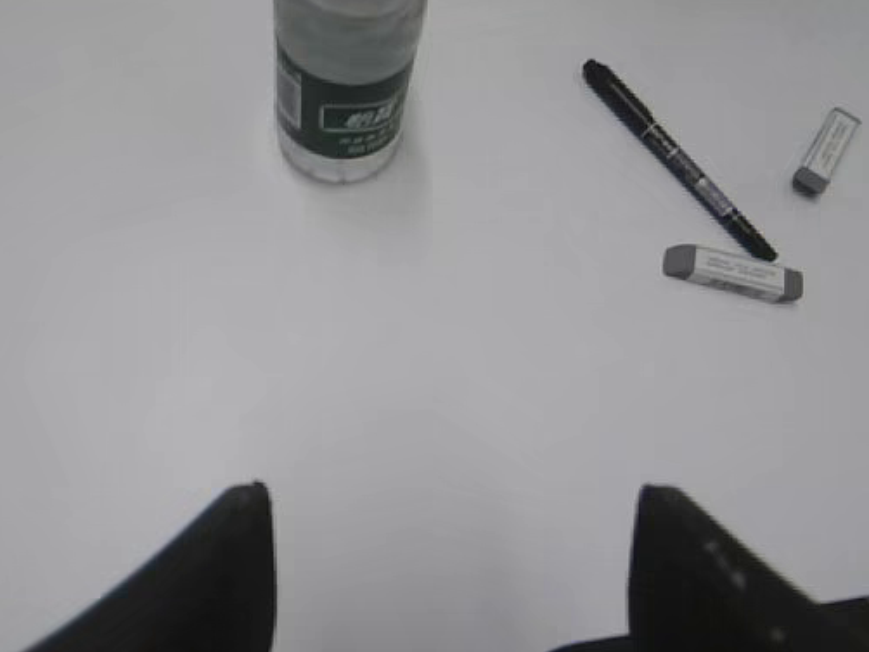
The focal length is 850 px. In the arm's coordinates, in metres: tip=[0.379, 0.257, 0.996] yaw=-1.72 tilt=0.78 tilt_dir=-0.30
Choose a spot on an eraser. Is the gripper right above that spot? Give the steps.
Eraser: pixel (707, 267)
Spot straight below the gripper: (346, 640)
Error right in the image ~ 0.163 m
Error up in the image ~ 0.169 m
Image right, in the arm's axes = (cos(yaw), sin(yaw)) = (cos(-1.72), sin(-1.72)) = (-0.149, -0.989)
Image up, in the arm's axes = (-sin(yaw), cos(yaw)) = (0.989, -0.149)
Move = error right * image right + error up * image up = 0.163 * (-0.149, -0.989) + 0.169 * (0.989, -0.149) = (0.143, -0.186) m
Goal = tip + move = (0.379, 0.257) + (0.143, -0.186) = (0.522, 0.071) m
Distance to move = sqrt(0.143**2 + (-0.186)**2) = 0.235 m
Lined up (within 0.02 m)? 0.235 >= 0.02, so no
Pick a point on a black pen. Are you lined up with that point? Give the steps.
Black pen: pixel (599, 76)
Spot straight below the gripper: (346, 640)
Error right in the image ~ 0.116 m
Error up in the image ~ 0.276 m
Image right, in the arm's axes = (cos(yaw), sin(yaw)) = (cos(-1.72), sin(-1.72)) = (-0.149, -0.989)
Image up, in the arm's axes = (-sin(yaw), cos(yaw)) = (0.989, -0.149)
Move = error right * image right + error up * image up = 0.116 * (-0.149, -0.989) + 0.276 * (0.989, -0.149) = (0.256, -0.156) m
Goal = tip + move = (0.379, 0.257) + (0.256, -0.156) = (0.635, 0.101) m
Distance to move = sqrt(0.256**2 + (-0.156)**2) = 0.300 m
Lined up (within 0.02 m)? 0.300 >= 0.02, so no
